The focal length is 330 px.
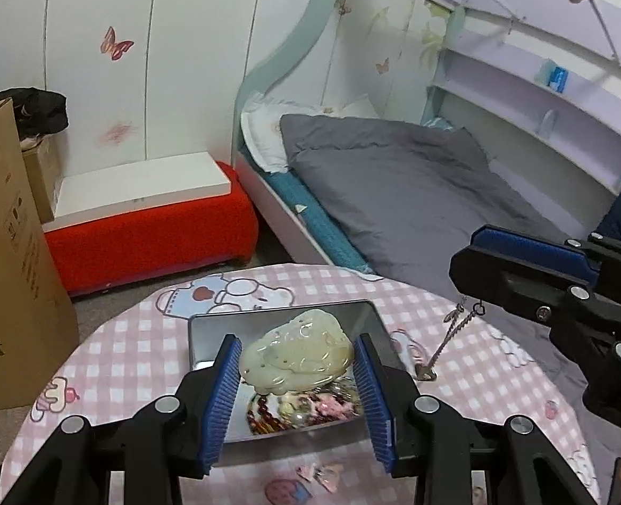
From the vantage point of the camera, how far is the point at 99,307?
102.0 cm

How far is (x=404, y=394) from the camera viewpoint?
0.083 meters

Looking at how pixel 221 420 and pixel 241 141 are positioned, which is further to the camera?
pixel 241 141

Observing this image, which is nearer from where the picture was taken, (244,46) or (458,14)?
(244,46)

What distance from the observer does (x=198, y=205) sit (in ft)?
3.434

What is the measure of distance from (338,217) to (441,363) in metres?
0.661

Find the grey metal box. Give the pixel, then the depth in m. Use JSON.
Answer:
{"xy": [203, 332], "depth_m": 0.224}

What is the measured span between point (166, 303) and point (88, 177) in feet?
3.471

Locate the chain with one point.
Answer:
[446,341]

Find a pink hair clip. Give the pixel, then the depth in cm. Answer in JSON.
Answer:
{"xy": [321, 473], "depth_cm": 20.0}

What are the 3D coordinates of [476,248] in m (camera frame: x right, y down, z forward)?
(0.058, -0.002, 0.106)

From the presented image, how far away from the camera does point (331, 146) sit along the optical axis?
1.153 metres

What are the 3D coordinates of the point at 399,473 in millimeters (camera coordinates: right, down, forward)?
(22, 54, 65)

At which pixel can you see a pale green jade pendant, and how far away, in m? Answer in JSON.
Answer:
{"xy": [295, 355], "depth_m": 0.115}

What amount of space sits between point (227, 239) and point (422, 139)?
3.029 ft

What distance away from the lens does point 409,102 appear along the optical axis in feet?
5.404

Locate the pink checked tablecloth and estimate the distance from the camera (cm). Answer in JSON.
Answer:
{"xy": [126, 358], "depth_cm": 23.9}

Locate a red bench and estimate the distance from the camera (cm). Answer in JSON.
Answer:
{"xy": [147, 230], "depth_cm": 98.4}

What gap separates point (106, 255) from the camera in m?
0.943

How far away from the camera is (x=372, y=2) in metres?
1.157

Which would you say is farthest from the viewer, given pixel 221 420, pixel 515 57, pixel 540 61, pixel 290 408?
pixel 515 57

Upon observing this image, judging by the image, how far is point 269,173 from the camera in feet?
3.719

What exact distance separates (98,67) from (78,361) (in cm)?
110.6
